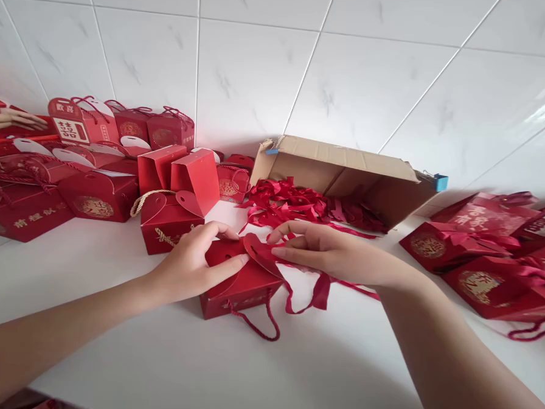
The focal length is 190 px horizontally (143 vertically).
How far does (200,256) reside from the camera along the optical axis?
0.191 metres

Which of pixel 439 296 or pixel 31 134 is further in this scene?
pixel 31 134

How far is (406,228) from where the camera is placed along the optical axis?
58.4 centimetres

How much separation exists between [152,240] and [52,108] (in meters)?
0.475

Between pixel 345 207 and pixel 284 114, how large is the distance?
1.173ft

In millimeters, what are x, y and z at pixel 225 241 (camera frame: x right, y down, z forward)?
(-66, 67, 258)

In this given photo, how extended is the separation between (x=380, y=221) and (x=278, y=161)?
1.080 feet

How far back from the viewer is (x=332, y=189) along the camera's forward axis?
0.614 meters

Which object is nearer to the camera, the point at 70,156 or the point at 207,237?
the point at 207,237

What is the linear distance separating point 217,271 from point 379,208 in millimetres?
499

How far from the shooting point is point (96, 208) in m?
0.301

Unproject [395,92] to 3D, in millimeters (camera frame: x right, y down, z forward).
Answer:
(253, -314, 445)

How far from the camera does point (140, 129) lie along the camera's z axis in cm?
45.3

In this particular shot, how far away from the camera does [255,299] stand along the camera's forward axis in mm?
236

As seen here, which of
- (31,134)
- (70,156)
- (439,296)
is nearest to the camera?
(439,296)

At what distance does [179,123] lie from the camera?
17.32 inches

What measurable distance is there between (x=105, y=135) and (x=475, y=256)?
846 millimetres

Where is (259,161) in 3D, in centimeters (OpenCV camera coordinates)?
(-3.2, -13.1, 43.9)

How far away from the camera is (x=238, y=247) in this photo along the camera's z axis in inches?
9.80

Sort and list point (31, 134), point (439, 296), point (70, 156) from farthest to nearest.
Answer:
point (31, 134) > point (70, 156) > point (439, 296)

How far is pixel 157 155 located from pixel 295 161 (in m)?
0.370

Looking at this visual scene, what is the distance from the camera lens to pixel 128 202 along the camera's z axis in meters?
0.320
